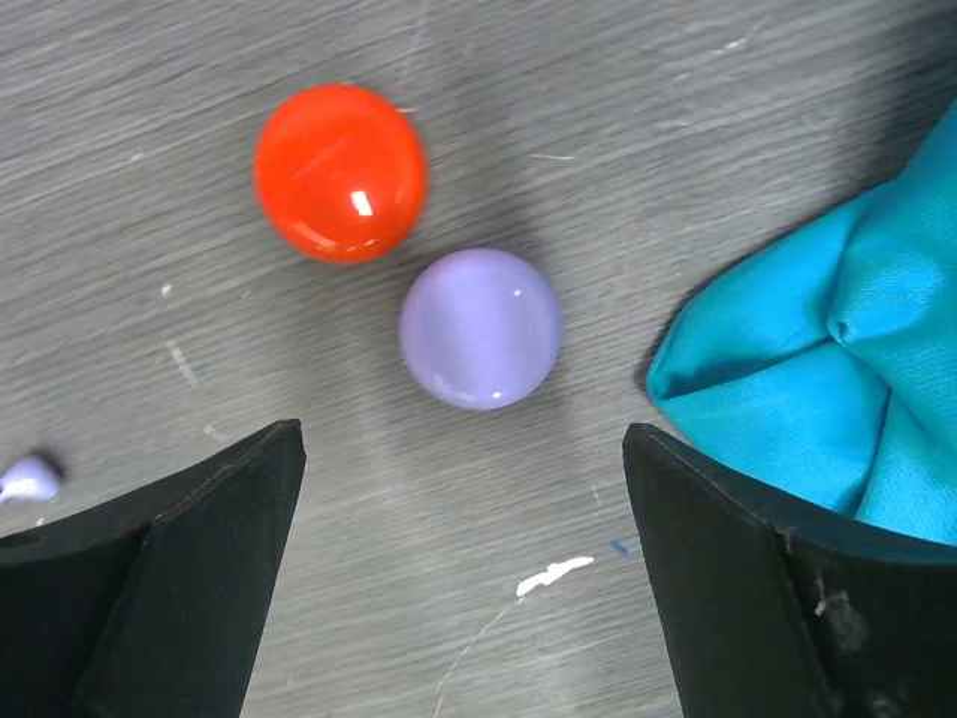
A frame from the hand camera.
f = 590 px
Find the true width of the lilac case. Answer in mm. 49 mm
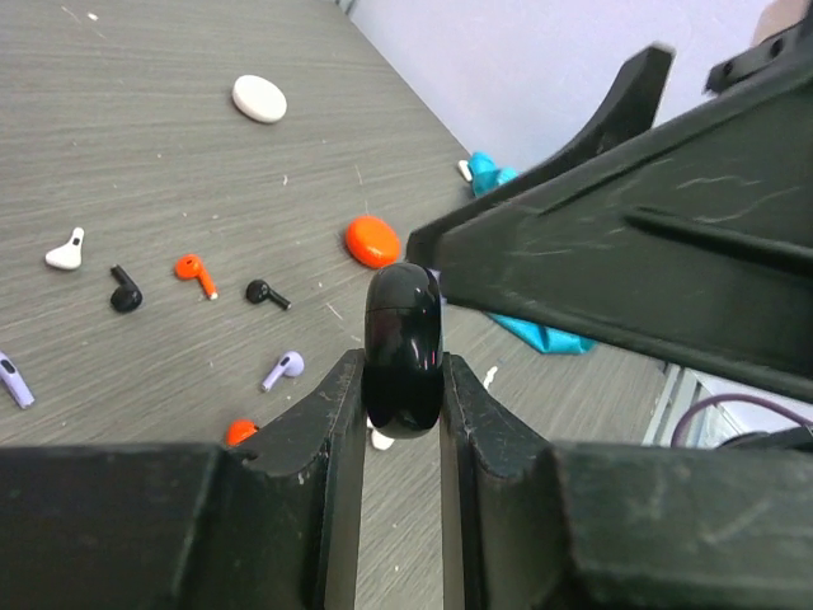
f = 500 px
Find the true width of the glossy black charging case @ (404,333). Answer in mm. 19 mm
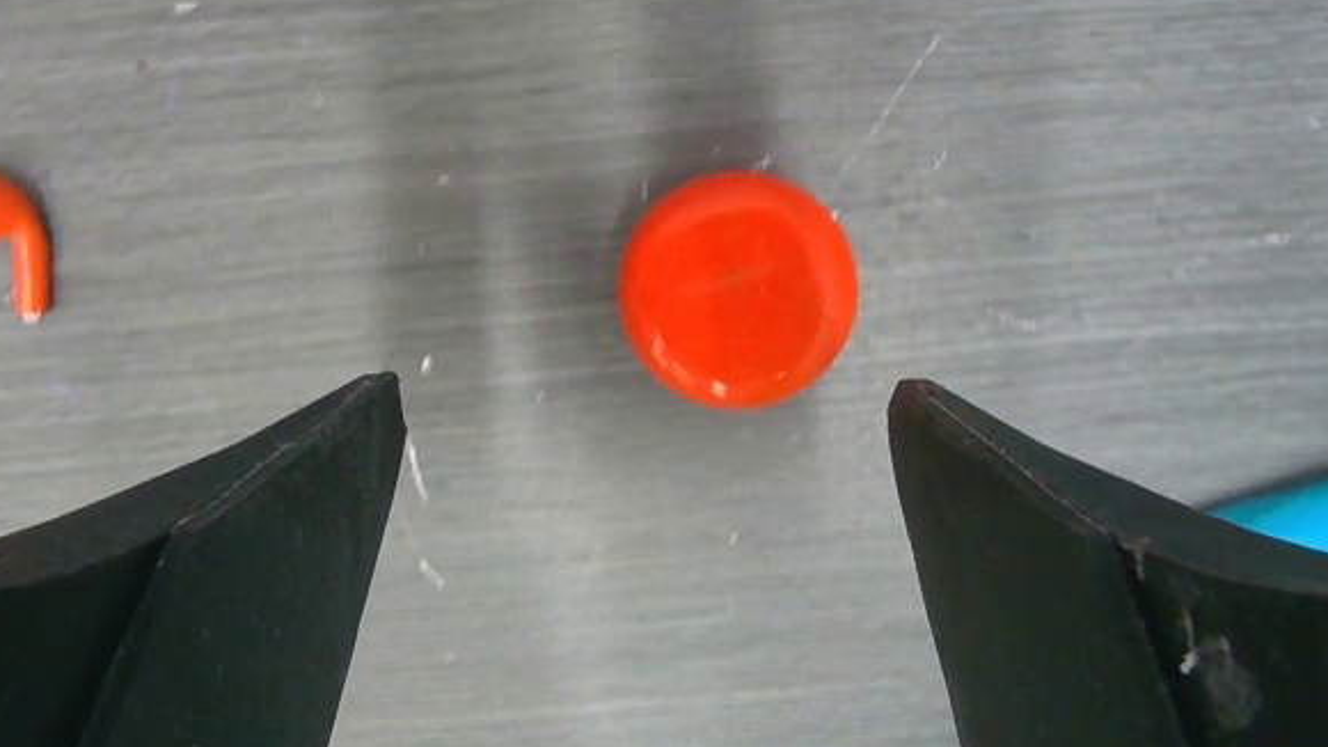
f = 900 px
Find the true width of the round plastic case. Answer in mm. 48 mm
